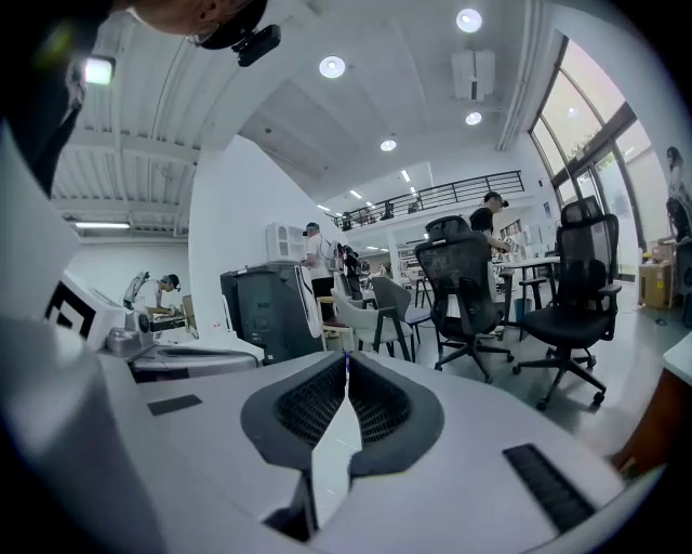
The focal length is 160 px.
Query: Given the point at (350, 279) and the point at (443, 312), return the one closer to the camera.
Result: The point at (443, 312) is the nearer one.
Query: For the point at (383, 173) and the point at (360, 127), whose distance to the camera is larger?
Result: It would be the point at (383, 173).
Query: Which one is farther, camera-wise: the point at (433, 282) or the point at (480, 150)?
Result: The point at (480, 150), by depth.
